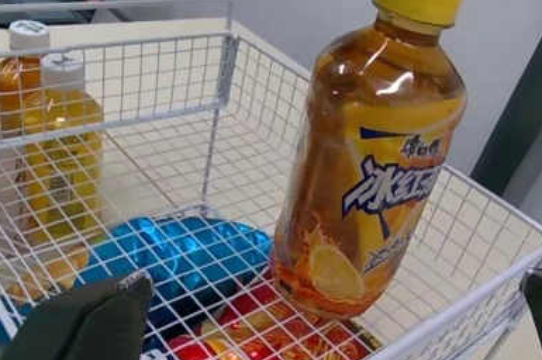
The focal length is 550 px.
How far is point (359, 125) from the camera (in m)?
0.20
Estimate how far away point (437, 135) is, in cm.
20.2
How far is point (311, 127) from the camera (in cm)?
20.9
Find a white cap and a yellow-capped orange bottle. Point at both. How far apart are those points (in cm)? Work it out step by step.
White cap: at (26, 33), depth ≈ 39.8 cm
Yellow-capped orange bottle: at (386, 100), depth ≈ 19.1 cm
Offset in the image plane ≈ 25.1 cm
Depth offset = 39.8 − 19.1 = 20.7 cm
Total distance = √(offset in the image plane² + depth offset²) = √(25.1² + 20.7²) = 32.5 cm
